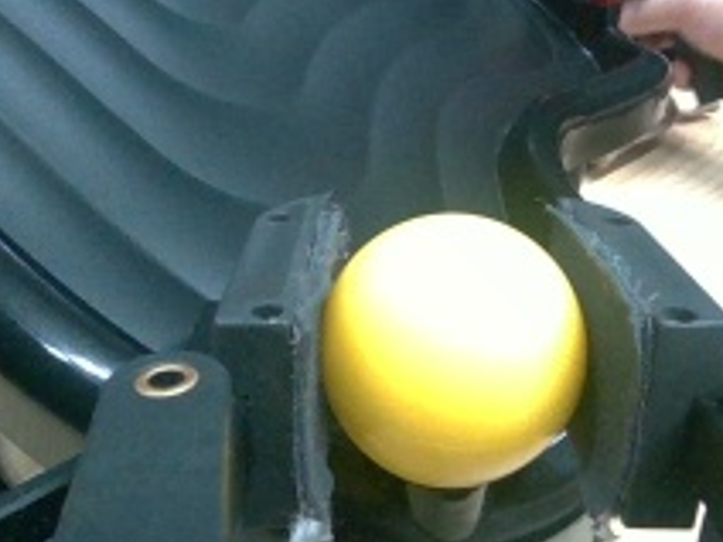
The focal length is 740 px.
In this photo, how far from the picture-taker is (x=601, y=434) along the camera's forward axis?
0.084 metres

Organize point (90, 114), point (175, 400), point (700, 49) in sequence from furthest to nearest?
1. point (700, 49)
2. point (90, 114)
3. point (175, 400)

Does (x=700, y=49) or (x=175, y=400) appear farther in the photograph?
(x=700, y=49)

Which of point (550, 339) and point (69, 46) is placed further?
point (69, 46)

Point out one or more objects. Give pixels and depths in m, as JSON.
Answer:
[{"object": "yellow knob", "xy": [455, 345], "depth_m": 0.082}]

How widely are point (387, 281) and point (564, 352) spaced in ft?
0.072

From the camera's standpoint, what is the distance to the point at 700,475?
2.98 inches

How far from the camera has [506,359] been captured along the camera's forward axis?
0.082 m

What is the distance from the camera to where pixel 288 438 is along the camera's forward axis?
0.255ft

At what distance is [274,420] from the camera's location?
0.077 meters

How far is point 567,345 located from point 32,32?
0.163 meters

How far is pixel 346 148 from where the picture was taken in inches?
7.65

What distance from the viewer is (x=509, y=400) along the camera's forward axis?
82 mm

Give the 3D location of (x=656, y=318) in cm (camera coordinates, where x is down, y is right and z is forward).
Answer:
(0.5, 3.0, 7.4)

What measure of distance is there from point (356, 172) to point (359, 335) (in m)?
0.109

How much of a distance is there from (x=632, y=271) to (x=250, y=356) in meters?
0.043

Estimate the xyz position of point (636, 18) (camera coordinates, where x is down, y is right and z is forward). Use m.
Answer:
(-0.138, 0.150, 0.395)

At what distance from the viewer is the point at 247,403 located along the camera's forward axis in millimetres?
76
